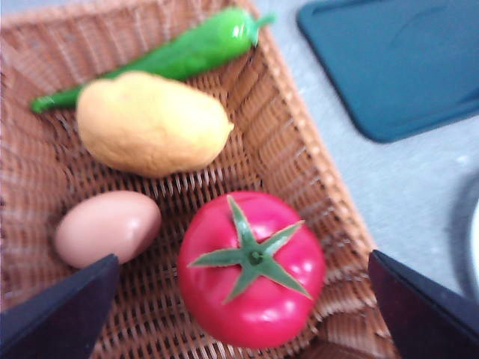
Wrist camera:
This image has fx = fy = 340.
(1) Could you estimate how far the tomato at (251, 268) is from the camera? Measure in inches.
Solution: 6.3 inches
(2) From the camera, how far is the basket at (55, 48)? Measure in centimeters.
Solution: 24.8 centimeters
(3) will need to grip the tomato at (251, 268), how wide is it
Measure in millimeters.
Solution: 74 millimeters
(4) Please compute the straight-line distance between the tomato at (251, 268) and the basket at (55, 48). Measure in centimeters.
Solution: 21.6 centimeters
